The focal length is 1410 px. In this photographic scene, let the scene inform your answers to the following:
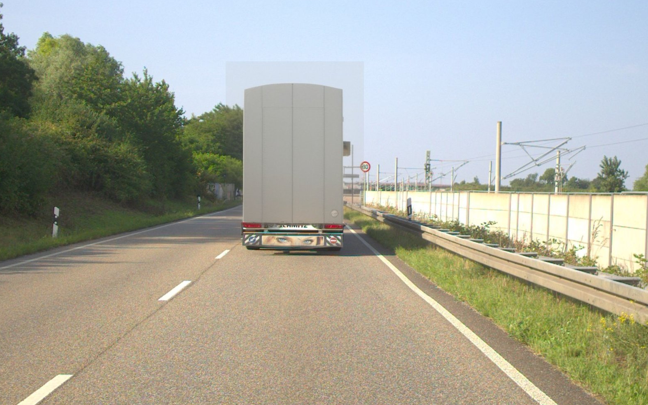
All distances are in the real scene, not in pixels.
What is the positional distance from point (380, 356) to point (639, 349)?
8.37 feet

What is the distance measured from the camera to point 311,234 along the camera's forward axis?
38.3 meters

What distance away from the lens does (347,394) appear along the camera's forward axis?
35.4ft

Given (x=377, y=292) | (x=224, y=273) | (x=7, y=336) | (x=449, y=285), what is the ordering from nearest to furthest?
(x=7, y=336), (x=377, y=292), (x=449, y=285), (x=224, y=273)

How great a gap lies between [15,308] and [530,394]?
8907 millimetres

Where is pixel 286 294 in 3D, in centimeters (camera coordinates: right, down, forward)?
(-56, 136, 2114)

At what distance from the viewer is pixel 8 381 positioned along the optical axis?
11.2 m

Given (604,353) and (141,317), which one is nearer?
(604,353)

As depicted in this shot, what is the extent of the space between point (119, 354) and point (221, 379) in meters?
1.89

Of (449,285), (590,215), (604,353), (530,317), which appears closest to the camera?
(604,353)

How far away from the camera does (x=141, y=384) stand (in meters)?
11.3

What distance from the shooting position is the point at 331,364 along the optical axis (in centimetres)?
1257

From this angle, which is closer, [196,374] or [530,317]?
[196,374]

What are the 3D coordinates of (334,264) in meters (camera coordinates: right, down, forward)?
(0.23, 1.27, 29.22)

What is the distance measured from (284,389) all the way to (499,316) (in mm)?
6335

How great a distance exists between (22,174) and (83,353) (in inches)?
1339

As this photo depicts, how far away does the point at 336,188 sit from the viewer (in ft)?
104

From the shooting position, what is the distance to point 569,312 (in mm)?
15926

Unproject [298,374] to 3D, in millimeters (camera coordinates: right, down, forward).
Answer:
(-211, 1434, 11824)

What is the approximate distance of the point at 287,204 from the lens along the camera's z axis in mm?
31805

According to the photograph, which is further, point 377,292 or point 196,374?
point 377,292

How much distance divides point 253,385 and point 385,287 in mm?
11851

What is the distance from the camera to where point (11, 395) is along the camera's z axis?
34.5 ft
